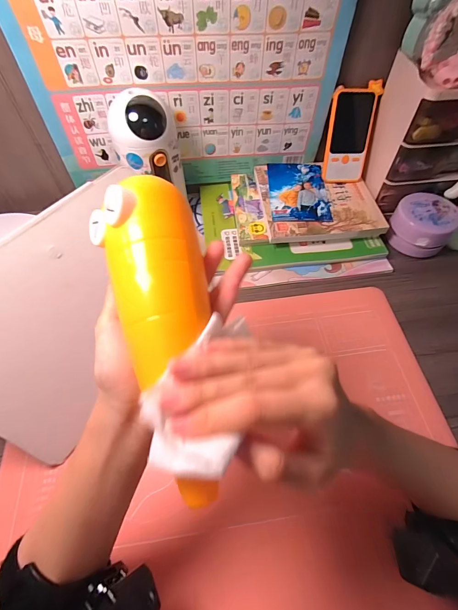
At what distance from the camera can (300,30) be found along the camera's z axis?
35.8cm

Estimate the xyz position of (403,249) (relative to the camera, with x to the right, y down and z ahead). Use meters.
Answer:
(0.255, -0.081, 0.450)

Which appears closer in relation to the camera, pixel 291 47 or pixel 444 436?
pixel 444 436

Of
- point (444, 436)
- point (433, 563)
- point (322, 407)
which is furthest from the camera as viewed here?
point (444, 436)

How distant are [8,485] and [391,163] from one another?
59.0 cm

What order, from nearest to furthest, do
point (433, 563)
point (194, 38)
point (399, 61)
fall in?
point (433, 563)
point (194, 38)
point (399, 61)

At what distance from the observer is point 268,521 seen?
0.280 meters

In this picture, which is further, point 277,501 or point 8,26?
point 8,26

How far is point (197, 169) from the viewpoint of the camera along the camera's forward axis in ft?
1.638

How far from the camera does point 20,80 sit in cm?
37.4

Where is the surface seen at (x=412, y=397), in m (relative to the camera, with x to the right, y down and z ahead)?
(0.205, 0.104, 0.343)

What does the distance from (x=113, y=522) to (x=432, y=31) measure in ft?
1.824

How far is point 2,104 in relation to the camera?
39.4 centimetres

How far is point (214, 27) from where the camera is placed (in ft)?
1.139

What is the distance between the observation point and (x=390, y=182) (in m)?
0.444

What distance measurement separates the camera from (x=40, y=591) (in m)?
0.184

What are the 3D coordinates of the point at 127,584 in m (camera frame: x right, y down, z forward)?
(-0.066, 0.181, 0.199)

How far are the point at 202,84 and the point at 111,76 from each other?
112 mm

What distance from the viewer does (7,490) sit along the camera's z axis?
0.299 meters

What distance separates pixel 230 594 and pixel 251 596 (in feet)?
0.059

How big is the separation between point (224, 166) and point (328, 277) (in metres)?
0.249

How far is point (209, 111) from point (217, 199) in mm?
124

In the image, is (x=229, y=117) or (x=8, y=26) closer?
(x=8, y=26)
